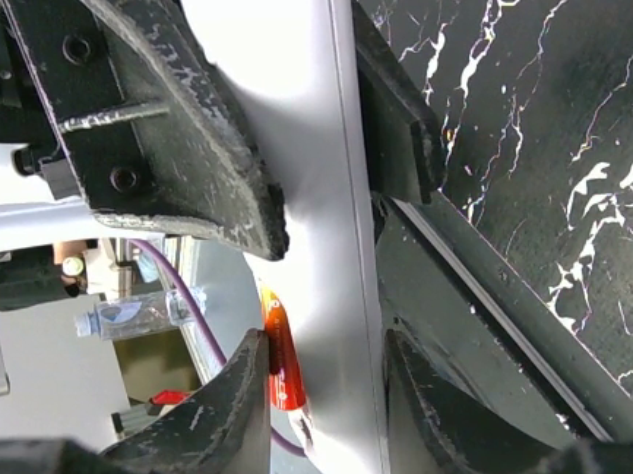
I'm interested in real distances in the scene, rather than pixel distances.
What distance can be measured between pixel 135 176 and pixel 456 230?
27.0 centimetres

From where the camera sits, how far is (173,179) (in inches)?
4.89

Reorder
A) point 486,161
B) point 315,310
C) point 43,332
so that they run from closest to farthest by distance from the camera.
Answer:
point 315,310 < point 486,161 < point 43,332

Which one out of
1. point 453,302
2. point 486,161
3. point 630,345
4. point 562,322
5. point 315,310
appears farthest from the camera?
point 453,302

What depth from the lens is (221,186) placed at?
3.55 inches

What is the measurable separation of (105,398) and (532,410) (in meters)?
2.315

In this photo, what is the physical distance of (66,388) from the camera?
230.2cm

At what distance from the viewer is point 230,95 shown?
0.296 feet

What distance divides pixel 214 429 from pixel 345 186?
0.044 metres

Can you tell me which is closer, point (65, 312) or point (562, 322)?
point (562, 322)

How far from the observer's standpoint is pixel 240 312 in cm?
75.2

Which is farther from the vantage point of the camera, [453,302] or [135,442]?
[453,302]

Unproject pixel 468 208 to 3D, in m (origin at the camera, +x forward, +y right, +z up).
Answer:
(0.359, 0.096, 0.018)

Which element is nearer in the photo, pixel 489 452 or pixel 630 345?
pixel 489 452

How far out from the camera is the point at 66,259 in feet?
4.626

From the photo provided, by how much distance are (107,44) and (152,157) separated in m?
0.027

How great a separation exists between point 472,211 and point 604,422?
14.3 centimetres

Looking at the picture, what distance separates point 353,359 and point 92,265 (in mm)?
1422

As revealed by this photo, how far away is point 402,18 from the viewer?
1.301ft

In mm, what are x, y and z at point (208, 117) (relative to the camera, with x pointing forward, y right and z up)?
(85, -16, 17)

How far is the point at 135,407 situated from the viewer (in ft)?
7.933

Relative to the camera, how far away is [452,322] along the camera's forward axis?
0.383 metres

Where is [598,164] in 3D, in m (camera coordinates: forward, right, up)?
(0.277, 0.139, 0.036)
